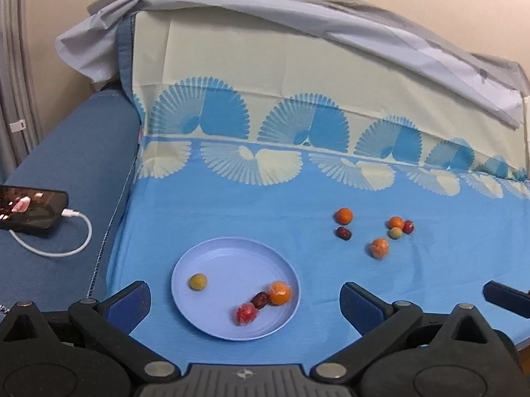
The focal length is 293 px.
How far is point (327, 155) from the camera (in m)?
0.816
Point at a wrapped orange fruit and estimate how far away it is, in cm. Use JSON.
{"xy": [378, 248], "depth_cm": 52.6}
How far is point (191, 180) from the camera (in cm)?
67.8
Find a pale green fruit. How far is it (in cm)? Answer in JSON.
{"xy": [396, 232], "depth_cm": 58.6}
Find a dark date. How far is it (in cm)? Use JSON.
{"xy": [260, 299], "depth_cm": 42.4}
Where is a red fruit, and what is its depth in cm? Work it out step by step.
Pixel: (247, 313)
Opposite edges: (236, 323), (253, 305)
Span in the image = √((253 - 236)² + (323 - 305)²) = 25 px
Real span ≈ 3.6 cm
Distance = focal length · real span / span in the image = 293 · 3.6 / 25 = 42.2 cm
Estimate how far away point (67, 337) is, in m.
0.080
